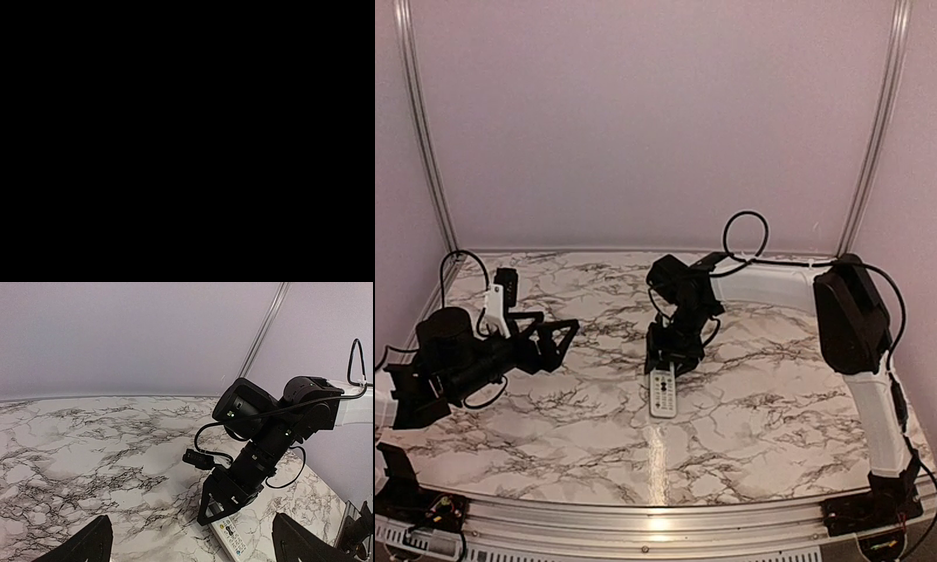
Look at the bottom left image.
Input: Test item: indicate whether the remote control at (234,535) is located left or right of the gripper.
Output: Right.
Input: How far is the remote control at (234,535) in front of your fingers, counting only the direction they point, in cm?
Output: 13.2 cm.
